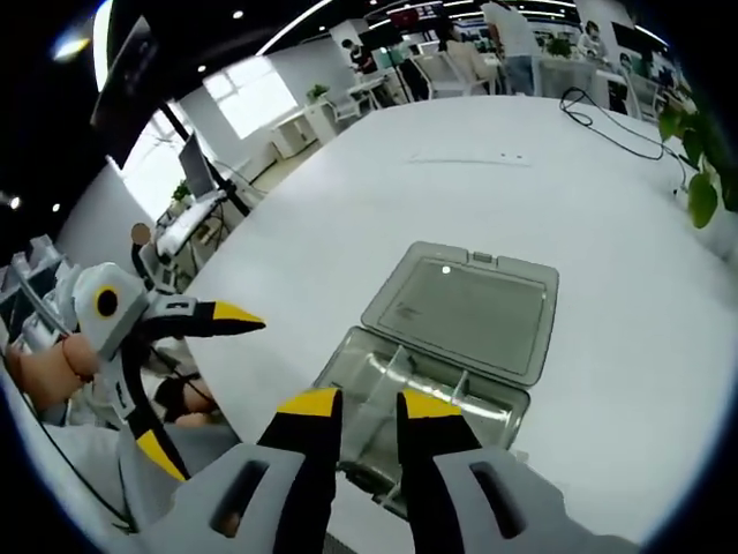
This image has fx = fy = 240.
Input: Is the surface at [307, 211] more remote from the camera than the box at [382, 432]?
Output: Yep.
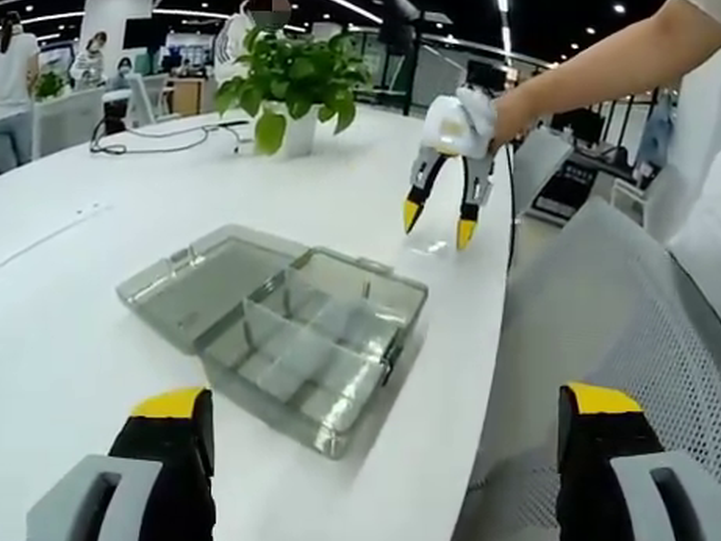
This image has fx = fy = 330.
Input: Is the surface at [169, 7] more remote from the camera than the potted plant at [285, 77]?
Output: Yep.
